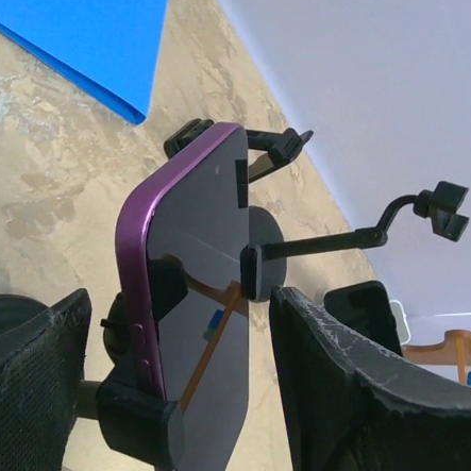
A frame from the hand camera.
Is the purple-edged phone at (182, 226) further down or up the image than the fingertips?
The purple-edged phone at (182, 226) is further up in the image.
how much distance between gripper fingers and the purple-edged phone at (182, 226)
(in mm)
Something like 39mm.
